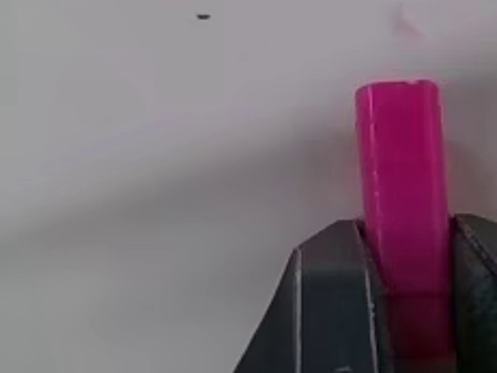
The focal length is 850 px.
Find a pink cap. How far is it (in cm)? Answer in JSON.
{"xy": [394, 113], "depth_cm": 9.4}
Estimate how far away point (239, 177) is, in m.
0.113
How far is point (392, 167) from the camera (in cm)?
9.3
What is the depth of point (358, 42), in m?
0.115
